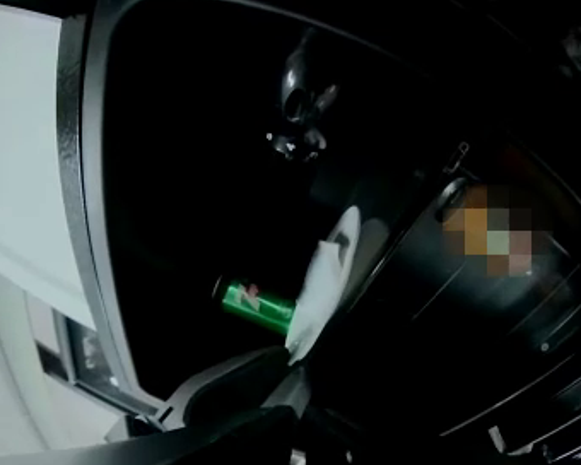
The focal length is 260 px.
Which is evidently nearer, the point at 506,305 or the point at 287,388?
the point at 287,388

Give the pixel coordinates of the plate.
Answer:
(327, 282)

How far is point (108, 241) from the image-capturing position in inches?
4.88

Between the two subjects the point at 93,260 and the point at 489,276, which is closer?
the point at 93,260

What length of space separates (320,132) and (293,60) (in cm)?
3.8

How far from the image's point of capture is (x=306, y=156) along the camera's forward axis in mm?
142

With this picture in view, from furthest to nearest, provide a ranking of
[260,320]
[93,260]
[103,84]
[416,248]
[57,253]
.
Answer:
[57,253] > [416,248] > [260,320] > [93,260] > [103,84]

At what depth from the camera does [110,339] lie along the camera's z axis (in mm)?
175

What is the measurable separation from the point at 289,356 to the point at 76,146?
0.630 feet

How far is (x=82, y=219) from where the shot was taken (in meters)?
0.118

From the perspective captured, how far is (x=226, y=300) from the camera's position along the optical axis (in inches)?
12.17

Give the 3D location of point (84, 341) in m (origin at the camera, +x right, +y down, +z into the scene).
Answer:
(-1.086, 0.516, 1.055)

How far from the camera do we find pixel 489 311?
1.224 feet

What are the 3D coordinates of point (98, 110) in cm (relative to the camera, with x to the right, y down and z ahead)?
(-7.8, -5.3, 9.1)

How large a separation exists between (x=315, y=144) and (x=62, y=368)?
1.875 metres

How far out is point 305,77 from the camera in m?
0.105

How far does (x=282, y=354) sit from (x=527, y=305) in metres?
0.472

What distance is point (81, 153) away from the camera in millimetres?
101
